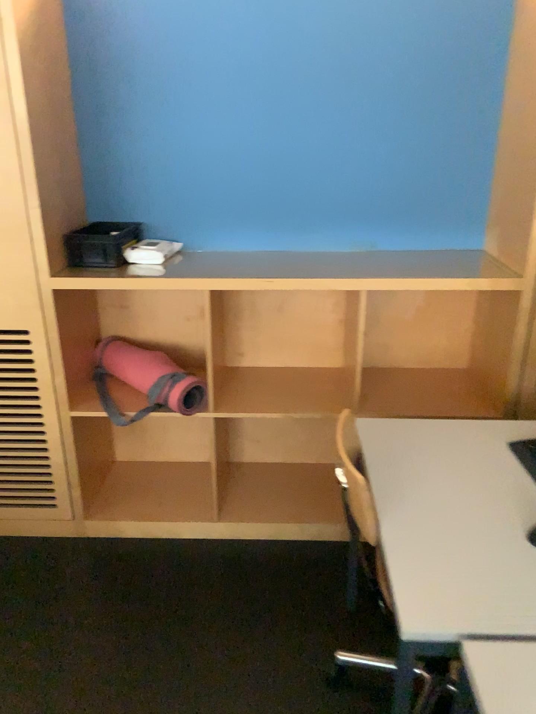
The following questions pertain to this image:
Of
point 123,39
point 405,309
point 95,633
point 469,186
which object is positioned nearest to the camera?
point 95,633

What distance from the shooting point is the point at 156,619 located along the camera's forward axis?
6.55 ft

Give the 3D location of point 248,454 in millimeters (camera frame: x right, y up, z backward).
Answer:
(-85, -485, -2732)

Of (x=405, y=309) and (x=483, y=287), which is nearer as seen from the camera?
(x=483, y=287)

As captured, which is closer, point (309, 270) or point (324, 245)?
point (309, 270)

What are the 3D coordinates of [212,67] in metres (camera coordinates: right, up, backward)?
(-0.20, 1.03, -2.16)

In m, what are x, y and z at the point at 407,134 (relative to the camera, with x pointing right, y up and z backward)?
(0.53, 0.81, -2.22)

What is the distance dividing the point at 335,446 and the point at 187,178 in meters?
1.32

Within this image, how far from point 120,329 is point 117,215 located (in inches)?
18.9

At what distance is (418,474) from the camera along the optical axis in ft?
4.94

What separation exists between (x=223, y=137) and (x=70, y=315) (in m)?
0.90

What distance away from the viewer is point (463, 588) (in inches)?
44.9

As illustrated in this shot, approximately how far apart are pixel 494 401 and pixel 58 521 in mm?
1764

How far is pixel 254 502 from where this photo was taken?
251cm

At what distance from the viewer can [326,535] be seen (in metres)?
2.34

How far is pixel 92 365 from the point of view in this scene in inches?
93.8

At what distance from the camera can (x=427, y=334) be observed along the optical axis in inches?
99.2

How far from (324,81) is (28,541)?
2.11 m

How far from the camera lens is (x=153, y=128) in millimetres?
2248

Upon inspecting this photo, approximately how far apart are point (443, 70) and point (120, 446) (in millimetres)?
2051

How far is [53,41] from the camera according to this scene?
2.03m

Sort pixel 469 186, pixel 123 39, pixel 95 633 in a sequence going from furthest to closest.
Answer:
pixel 469 186 → pixel 123 39 → pixel 95 633
